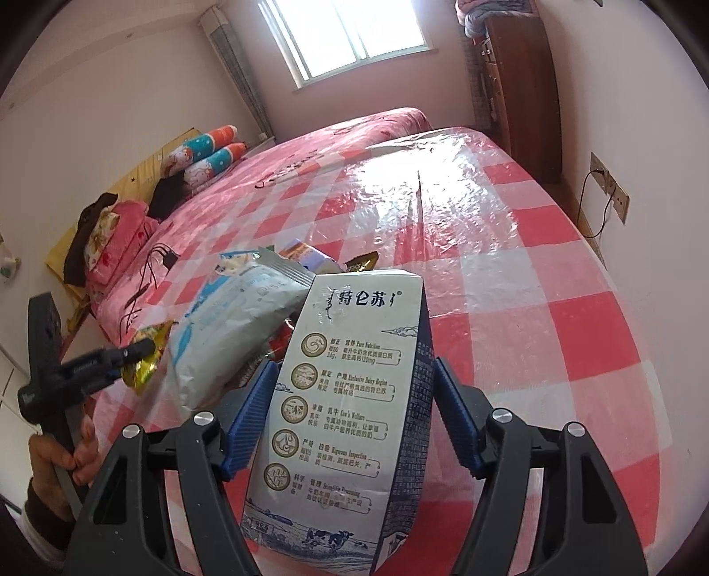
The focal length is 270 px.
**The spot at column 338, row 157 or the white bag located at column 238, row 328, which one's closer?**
The white bag located at column 238, row 328.

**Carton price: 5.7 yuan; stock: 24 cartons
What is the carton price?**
The carton price is 5.7 yuan.

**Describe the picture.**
A gripper holds a white-and-blue carton over a red-and-white checkered tablecloth with snack packets on it, while a hand holds a black device at the left and a bed and window are behind.

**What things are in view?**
Carton, snack packets, checkered table, bedding, window, cabinet, wall sockets, a hand

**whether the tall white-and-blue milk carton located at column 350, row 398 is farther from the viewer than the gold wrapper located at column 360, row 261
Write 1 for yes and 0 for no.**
0

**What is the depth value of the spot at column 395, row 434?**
0.079 m.

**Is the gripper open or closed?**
Closed around a carton

